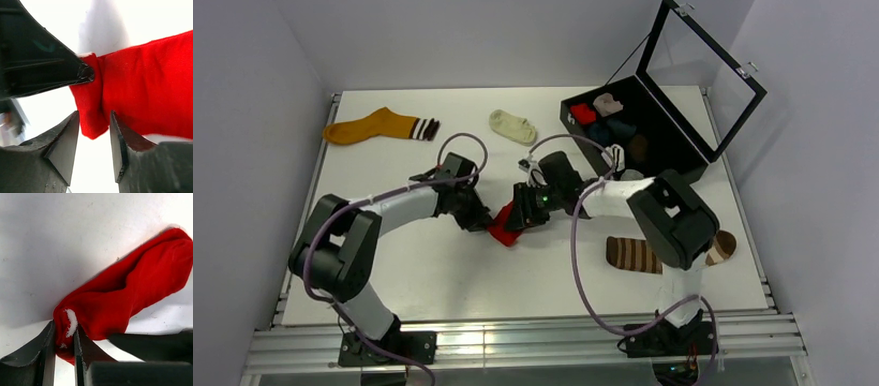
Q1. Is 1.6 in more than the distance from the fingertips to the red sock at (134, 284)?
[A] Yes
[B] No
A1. [B]

